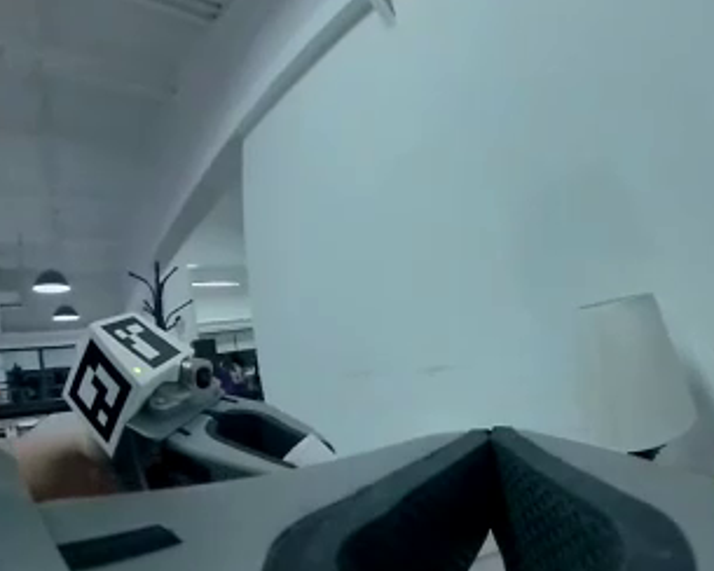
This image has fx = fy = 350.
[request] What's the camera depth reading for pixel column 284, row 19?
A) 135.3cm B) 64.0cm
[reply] A) 135.3cm
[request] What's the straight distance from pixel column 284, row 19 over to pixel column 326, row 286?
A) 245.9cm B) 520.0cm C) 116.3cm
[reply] C) 116.3cm
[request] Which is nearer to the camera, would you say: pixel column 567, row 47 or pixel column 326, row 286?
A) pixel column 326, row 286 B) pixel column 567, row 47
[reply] B) pixel column 567, row 47
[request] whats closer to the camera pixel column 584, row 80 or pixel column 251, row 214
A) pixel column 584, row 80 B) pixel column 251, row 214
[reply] A) pixel column 584, row 80
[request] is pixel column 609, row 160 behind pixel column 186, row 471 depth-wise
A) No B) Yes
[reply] B) Yes
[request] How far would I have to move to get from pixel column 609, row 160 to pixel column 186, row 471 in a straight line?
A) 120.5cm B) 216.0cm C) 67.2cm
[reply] C) 67.2cm
